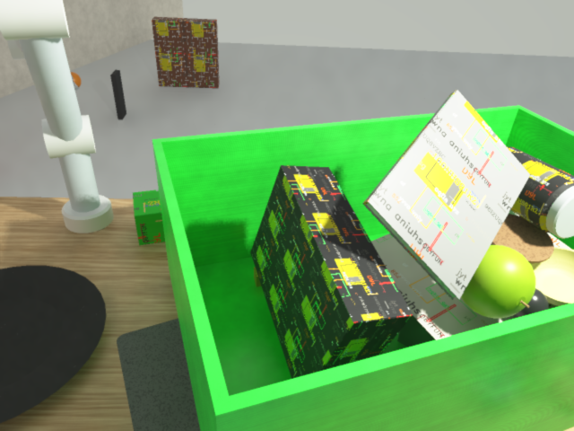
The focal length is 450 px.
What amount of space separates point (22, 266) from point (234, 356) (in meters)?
0.36

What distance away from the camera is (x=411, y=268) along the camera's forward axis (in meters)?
0.58

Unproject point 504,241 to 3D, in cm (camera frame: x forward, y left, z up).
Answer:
(58.4, -28.3, -3.3)

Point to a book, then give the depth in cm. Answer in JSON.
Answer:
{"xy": [449, 194], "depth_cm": 48.7}

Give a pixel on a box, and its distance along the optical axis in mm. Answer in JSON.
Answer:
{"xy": [323, 275], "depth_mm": 453}

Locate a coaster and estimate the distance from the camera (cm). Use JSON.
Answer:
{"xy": [525, 239], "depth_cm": 59.0}

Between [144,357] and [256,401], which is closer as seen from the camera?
[256,401]

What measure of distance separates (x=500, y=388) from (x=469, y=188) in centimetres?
21.4

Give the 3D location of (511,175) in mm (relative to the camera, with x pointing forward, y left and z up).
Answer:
(536, -268, 48)

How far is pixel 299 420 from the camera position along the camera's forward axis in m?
0.31

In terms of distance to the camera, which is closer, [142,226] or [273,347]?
[273,347]

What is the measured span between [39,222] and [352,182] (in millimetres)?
546

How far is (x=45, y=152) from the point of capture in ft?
8.25

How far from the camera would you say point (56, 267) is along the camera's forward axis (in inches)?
26.35

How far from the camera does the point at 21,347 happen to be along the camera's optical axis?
0.56m

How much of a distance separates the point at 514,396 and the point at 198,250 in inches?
17.97

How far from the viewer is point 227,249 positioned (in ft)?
2.32

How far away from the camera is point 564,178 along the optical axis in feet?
1.83

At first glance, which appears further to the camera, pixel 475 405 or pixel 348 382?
pixel 475 405

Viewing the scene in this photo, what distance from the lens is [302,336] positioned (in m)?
0.50
